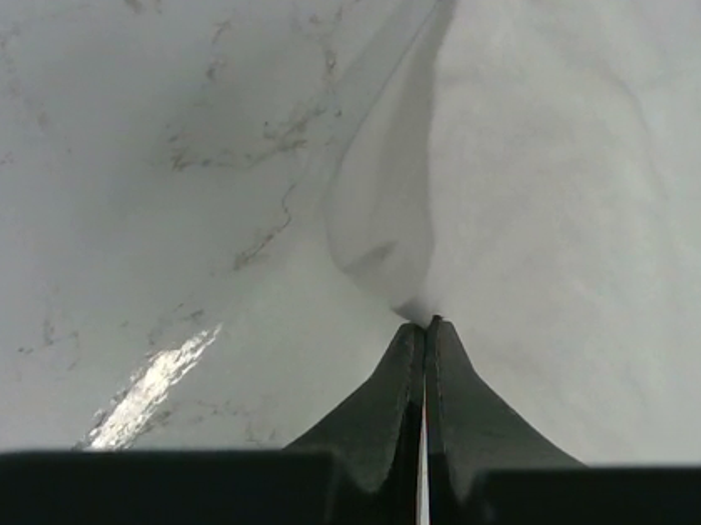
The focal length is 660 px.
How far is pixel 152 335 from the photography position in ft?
0.592

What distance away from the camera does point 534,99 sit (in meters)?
0.212

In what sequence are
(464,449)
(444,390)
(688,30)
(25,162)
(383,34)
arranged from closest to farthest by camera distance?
(464,449) < (444,390) < (25,162) < (383,34) < (688,30)

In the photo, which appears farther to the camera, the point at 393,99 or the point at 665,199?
the point at 665,199

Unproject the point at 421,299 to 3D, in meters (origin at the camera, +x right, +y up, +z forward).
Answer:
(0.023, -0.012, 0.213)

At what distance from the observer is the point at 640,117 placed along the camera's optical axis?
23.3cm

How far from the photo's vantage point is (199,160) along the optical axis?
17.5 cm

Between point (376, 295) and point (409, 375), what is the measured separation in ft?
0.325

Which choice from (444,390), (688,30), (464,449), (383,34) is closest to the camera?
(464,449)

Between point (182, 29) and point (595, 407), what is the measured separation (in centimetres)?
20.7

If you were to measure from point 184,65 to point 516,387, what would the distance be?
0.159 meters

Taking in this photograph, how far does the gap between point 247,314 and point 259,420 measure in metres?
0.033

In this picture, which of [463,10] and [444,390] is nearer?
[444,390]

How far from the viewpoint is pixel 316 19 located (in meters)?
0.179

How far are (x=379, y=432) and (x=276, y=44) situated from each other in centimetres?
12.4

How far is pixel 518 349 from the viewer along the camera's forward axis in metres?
0.238

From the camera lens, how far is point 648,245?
251mm

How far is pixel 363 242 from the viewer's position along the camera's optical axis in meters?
0.200

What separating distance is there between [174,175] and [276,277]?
0.040 meters

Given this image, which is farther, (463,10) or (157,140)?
(463,10)

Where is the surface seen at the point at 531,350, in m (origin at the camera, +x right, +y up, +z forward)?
(0.068, -0.033, 0.240)

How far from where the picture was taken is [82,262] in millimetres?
169

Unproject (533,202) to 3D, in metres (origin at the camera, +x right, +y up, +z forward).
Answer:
(0.064, 0.021, 0.223)
